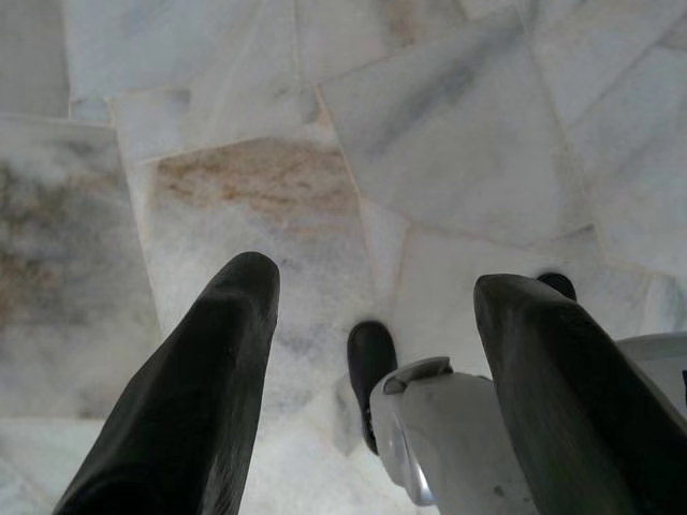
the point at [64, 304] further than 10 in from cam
yes
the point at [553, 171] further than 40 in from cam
no
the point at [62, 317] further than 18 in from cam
yes
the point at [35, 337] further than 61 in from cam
no
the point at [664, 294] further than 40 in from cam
no
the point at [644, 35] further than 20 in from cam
yes
